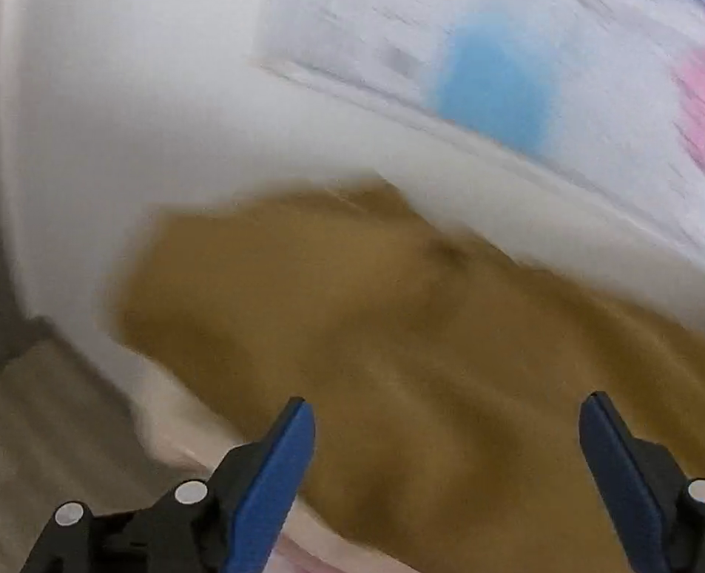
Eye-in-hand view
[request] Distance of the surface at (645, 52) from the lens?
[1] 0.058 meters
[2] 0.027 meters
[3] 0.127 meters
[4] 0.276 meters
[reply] [4]
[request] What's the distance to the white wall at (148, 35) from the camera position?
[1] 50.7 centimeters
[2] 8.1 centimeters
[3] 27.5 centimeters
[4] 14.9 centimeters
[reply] [1]
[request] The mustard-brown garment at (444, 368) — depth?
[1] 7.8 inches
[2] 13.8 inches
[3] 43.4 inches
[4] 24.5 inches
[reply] [1]
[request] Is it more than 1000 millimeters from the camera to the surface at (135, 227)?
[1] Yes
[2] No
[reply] [2]
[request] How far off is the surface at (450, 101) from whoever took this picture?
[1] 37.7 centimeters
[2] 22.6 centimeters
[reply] [1]
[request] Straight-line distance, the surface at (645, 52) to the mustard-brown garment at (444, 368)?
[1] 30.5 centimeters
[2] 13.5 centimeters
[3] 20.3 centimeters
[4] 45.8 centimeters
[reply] [1]
